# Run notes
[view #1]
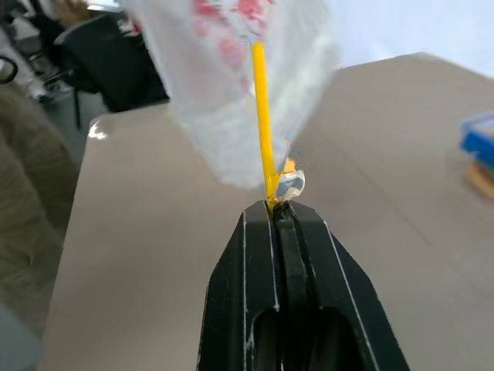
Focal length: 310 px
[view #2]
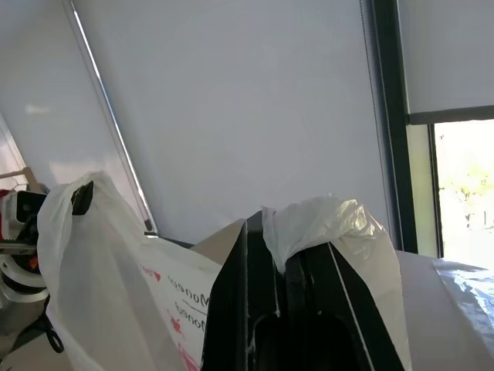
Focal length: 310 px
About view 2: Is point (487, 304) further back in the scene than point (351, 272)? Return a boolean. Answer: True
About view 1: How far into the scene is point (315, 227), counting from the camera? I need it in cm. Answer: 7.3
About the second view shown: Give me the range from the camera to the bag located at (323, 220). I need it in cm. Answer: 7.8
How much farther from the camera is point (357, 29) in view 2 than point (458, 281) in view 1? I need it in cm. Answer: 48.3
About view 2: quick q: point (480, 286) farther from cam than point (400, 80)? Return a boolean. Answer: False
